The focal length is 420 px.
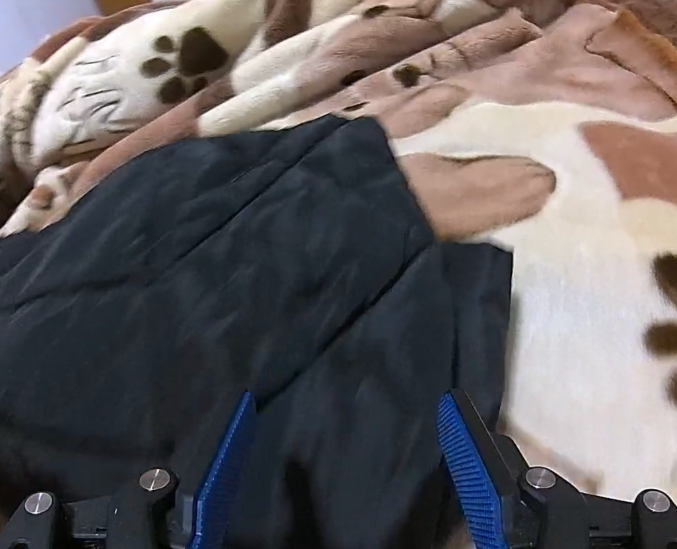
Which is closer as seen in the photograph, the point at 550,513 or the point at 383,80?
the point at 550,513

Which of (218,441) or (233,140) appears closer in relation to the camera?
(218,441)

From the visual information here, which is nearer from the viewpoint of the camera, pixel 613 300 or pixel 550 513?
pixel 550 513

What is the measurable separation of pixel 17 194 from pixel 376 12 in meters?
0.684

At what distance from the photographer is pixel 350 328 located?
6.68 inches

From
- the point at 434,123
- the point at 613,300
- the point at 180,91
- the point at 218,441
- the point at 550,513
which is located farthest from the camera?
the point at 180,91

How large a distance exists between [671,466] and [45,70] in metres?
0.942

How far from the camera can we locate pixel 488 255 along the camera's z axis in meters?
0.207

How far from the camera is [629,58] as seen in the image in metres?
0.359

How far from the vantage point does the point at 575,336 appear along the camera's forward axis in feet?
0.710

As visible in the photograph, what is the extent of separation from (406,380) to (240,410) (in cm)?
7.3

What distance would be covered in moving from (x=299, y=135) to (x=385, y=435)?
17.4 centimetres

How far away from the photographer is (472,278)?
0.647 feet

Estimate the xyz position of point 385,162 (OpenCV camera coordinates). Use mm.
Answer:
(26, -62, 223)

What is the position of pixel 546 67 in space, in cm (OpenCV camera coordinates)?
(24.4, -25.0, 40.3)

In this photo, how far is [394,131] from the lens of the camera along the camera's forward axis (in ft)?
1.280

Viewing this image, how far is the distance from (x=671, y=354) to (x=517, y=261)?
0.120 meters

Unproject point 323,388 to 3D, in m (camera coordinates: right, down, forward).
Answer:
(-0.006, 0.044, 0.156)

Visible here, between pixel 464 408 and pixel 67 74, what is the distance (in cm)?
78.3

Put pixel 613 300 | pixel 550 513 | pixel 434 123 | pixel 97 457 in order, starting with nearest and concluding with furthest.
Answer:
pixel 550 513
pixel 97 457
pixel 613 300
pixel 434 123

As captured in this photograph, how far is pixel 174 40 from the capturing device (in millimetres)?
502

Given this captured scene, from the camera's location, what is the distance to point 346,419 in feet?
0.481

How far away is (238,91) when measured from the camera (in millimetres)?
502
